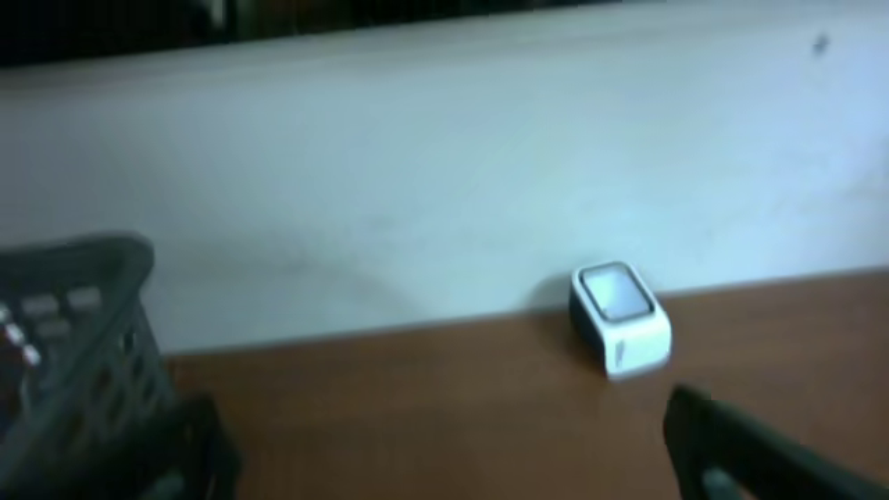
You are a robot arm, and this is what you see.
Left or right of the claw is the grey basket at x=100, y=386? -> To grasp the grey basket, the jaws have to slide left.
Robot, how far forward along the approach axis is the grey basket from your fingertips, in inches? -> The forward offset of the grey basket from the gripper's fingertips along the approach axis is 5.3 inches.
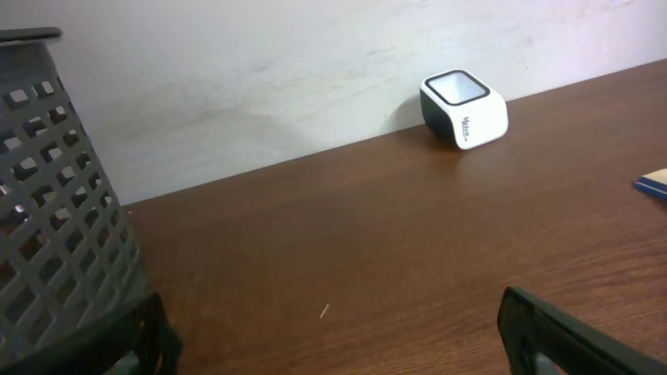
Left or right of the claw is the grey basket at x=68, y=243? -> To grasp the grey basket, the jaws have to slide left.
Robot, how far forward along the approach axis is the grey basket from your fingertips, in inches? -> The forward offset of the grey basket from the gripper's fingertips along the approach axis is 6.6 inches.
